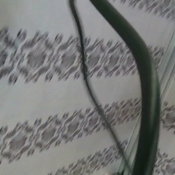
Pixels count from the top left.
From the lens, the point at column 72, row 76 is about 432 mm away.
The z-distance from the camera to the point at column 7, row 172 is 415 mm.
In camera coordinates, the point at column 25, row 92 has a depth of 373 mm.
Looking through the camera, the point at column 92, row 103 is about 509 mm away.
